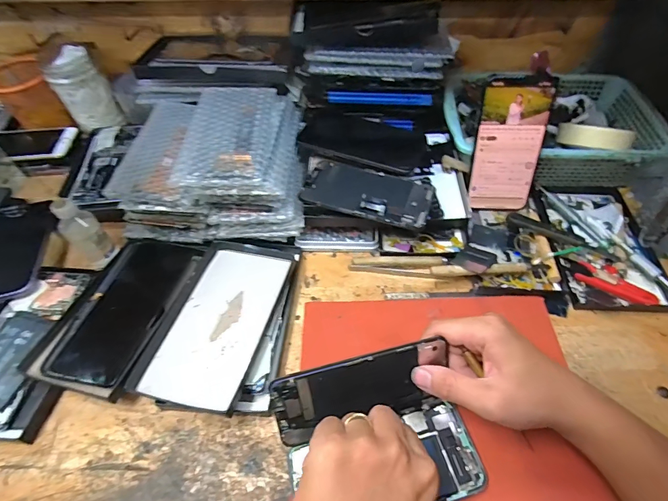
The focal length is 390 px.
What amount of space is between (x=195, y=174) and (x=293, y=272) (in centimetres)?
14.1

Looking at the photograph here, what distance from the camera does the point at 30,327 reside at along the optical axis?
40.4 centimetres

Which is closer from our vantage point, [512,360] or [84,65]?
[512,360]

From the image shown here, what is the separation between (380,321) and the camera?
403 mm

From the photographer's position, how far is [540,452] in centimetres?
31.1

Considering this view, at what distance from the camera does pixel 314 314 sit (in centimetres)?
41.0

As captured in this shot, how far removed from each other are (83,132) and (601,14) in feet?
2.415

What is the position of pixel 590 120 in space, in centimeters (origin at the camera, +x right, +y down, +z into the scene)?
(35.1, -17.7, 51.0)

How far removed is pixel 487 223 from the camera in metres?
0.475

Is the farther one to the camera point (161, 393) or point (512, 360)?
point (161, 393)

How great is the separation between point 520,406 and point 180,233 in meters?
0.391

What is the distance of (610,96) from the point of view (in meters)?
0.536

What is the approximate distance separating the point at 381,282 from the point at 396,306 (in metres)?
0.037

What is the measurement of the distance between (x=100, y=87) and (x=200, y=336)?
421 millimetres

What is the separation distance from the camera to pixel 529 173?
44.9 cm

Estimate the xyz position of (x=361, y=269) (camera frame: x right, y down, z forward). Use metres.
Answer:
(0.033, 0.021, 0.445)

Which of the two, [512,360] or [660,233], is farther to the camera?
[660,233]

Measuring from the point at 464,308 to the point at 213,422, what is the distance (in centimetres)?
26.5

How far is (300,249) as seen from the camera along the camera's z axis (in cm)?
46.1

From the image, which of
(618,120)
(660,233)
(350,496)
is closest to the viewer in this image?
(350,496)

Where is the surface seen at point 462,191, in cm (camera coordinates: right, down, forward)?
(16.1, -7.4, 47.6)

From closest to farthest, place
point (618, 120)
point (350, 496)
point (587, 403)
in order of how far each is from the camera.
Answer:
1. point (350, 496)
2. point (587, 403)
3. point (618, 120)

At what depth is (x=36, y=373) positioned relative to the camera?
0.362 metres
